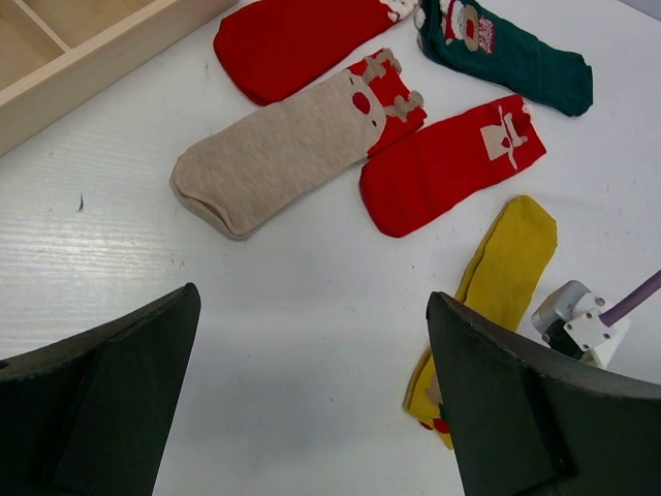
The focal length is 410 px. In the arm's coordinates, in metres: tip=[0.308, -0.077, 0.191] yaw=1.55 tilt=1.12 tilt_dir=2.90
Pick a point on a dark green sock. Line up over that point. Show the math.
Dark green sock: pixel (467, 38)
Spot straight below the gripper: (224, 311)
Gap right in the image ≈ 0.236 m
Gap up in the image ≈ 0.299 m
Image right, in the arm's axes = (cos(yaw), sin(yaw)) = (cos(1.55), sin(1.55)) = (0.021, 1.000)
Image up, in the arm's axes = (-sin(yaw), cos(yaw)) = (-1.000, 0.021)
Move = gap right × image right + gap up × image up = 0.236 × (0.021, 1.000) + 0.299 × (-1.000, 0.021) = (-0.294, 0.242) m
Target = tip + move = (0.308, -0.077) + (-0.294, 0.242) = (0.014, 0.165) m
Distance to move = √((-0.294)² + 0.242²) = 0.381 m
Lined up already (within 0.02 m)? 0.381 ≥ 0.02, so no
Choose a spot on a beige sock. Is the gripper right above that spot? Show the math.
Beige sock: pixel (234, 178)
Spot straight below the gripper: (224, 311)
Gap right in the image ≈ -0.001 m
Gap up in the image ≈ 0.102 m
Image right, in the arm's axes = (cos(yaw), sin(yaw)) = (cos(1.55), sin(1.55)) = (0.021, 1.000)
Image up, in the arm's axes = (-sin(yaw), cos(yaw)) = (-1.000, 0.021)
Move = gap right × image right + gap up × image up = -0.001 × (0.021, 1.000) + 0.102 × (-1.000, 0.021) = (-0.102, 0.001) m
Target = tip + move = (0.308, -0.077) + (-0.102, 0.001) = (0.206, -0.076) m
Distance to move = √((-0.102)² + 0.001²) = 0.102 m
Lined up (within 0.02 m)? 0.102 ≥ 0.02, so no
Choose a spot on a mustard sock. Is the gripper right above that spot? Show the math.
Mustard sock: pixel (514, 252)
Spot straight below the gripper: (224, 311)
Gap right in the image ≈ 0.298 m
Gap up in the image ≈ 0.070 m
Image right, in the arm's axes = (cos(yaw), sin(yaw)) = (cos(1.55), sin(1.55)) = (0.021, 1.000)
Image up, in the arm's axes = (-sin(yaw), cos(yaw)) = (-1.000, 0.021)
Move = gap right × image right + gap up × image up = 0.298 × (0.021, 1.000) + 0.070 × (-1.000, 0.021) = (-0.064, 0.299) m
Target = tip + move = (0.308, -0.077) + (-0.064, 0.299) = (0.244, 0.222) m
Distance to move = √((-0.064)² + 0.299²) = 0.306 m
Lined up (within 0.02 m)? 0.306 ≥ 0.02, so no
